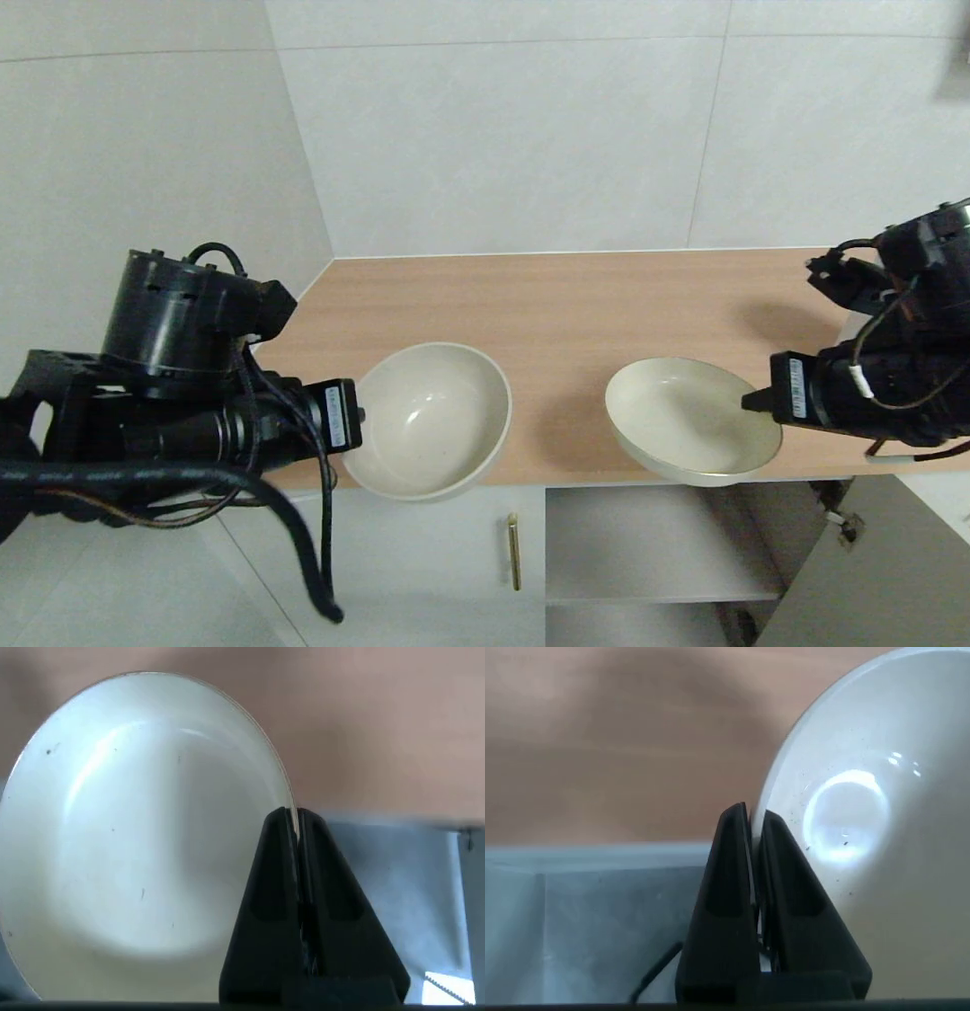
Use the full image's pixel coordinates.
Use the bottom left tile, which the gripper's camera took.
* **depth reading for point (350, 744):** 8.8 inches
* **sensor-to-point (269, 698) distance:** 9.9 inches
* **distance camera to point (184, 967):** 6.6 inches
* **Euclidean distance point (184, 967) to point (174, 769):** 3.9 inches
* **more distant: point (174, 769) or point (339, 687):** point (339, 687)
